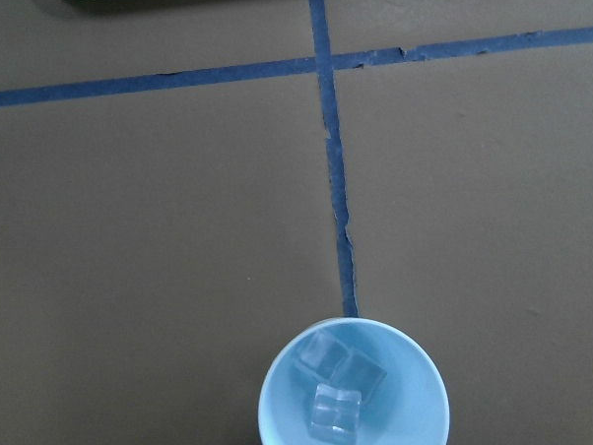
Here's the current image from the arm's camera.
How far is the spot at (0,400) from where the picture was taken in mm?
265 millimeters.

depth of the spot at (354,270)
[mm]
270 millimeters.

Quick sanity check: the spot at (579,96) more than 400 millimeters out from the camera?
No.

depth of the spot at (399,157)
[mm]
276 millimeters.

